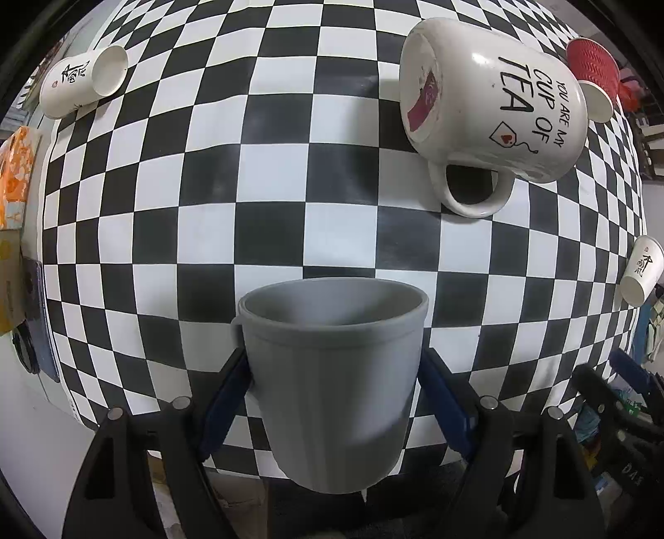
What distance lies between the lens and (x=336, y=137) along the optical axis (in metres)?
0.140

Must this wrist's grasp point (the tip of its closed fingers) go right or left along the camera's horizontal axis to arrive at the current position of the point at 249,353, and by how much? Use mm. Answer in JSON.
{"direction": "left", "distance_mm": 35}

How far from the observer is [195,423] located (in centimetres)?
6.6

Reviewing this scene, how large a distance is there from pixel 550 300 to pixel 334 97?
0.236 metres

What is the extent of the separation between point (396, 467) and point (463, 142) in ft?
0.808

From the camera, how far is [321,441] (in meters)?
0.091

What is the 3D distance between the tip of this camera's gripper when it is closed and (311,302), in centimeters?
3.1

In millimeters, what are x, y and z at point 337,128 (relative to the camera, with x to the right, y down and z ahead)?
(2, -95, 139)

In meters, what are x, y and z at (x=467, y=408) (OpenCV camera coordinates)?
(0.046, 0.044, 0.071)

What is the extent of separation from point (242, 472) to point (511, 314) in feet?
0.885

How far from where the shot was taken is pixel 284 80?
0.131m

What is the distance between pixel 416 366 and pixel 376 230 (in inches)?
3.27

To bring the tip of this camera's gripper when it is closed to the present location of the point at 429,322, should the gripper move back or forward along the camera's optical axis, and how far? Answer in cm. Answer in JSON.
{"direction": "forward", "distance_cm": 3.0}

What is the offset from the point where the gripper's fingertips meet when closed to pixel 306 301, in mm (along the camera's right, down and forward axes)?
(-16, -23, 17)

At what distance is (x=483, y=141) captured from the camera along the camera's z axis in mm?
77

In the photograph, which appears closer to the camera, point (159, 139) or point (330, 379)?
point (330, 379)

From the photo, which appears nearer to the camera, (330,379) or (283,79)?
(330,379)

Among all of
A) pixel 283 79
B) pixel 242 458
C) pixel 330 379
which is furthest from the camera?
pixel 242 458

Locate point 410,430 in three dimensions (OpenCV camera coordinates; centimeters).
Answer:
(6.2, 12.0, 17.4)

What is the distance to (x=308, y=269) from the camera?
0.497 feet

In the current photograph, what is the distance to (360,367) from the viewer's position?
85mm

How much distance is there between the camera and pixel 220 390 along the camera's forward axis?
8.3 cm

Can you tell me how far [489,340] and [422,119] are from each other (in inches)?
6.27

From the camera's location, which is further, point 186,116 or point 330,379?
point 186,116

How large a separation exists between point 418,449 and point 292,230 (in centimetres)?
20.5

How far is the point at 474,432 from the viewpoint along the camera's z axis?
0.063 m

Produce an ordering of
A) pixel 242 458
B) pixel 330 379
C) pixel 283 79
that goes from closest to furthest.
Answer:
pixel 330 379
pixel 283 79
pixel 242 458
